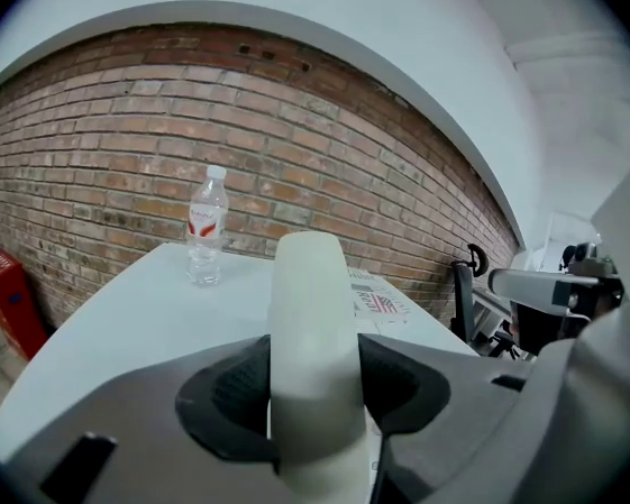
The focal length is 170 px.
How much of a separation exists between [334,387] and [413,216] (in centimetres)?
76.4

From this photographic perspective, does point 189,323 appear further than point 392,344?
Yes

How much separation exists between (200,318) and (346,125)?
0.634 m

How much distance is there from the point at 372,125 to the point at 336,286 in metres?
0.633

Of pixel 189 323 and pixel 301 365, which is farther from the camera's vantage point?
pixel 189 323

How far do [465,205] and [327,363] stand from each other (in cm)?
115.0

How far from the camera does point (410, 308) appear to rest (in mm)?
478

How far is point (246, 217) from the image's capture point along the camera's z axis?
0.475m

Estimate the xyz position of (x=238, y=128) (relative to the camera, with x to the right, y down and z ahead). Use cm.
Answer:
(-21.0, -34.5, 38.6)

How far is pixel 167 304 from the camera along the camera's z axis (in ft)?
0.724

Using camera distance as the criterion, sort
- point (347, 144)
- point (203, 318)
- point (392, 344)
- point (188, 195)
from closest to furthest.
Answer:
point (392, 344) < point (203, 318) < point (188, 195) < point (347, 144)

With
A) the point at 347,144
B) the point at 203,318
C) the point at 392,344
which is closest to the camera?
the point at 392,344

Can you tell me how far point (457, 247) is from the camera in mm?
859

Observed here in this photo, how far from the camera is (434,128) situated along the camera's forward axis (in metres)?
0.557

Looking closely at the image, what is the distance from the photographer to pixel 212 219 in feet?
0.835

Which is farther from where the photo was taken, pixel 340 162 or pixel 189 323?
pixel 340 162

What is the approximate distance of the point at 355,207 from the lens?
571 millimetres

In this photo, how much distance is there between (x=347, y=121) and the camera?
1.524ft

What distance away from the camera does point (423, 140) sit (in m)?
0.564

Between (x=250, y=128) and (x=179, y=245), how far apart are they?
1.312 feet

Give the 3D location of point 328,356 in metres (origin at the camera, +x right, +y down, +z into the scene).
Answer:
(0.006, 0.048, 0.070)

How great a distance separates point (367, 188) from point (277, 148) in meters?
0.324

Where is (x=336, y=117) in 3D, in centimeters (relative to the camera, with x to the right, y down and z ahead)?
(6.9, -42.4, 45.0)
